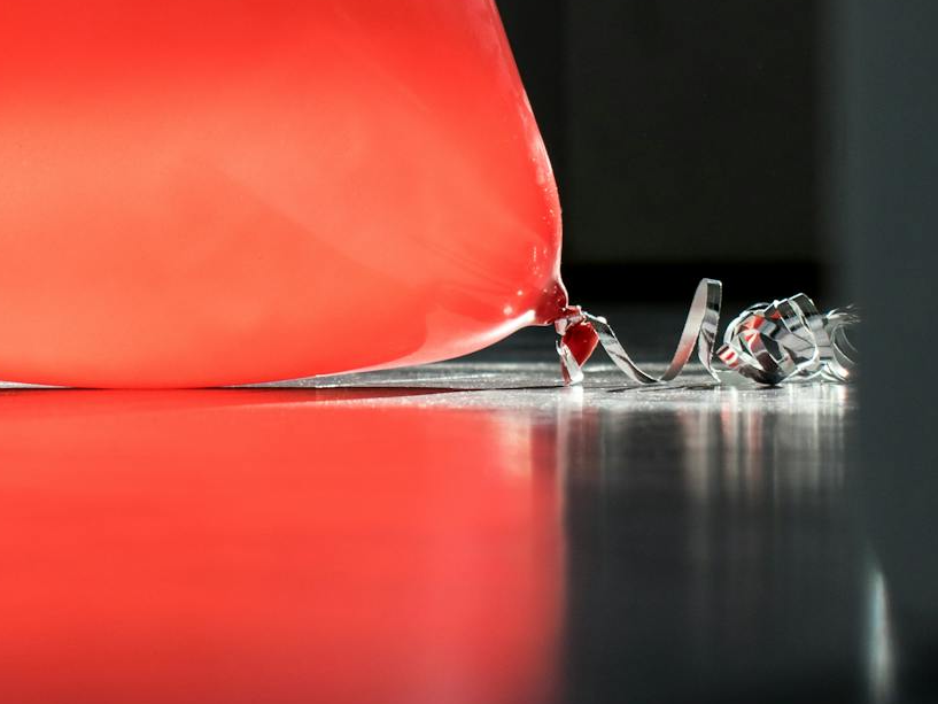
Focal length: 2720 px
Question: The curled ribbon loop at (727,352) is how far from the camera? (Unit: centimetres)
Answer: The depth is 93.2 centimetres.

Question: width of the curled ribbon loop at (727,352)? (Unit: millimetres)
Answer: I'd put it at 35 millimetres.

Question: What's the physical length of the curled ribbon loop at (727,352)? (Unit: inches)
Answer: Estimated 3.9 inches.

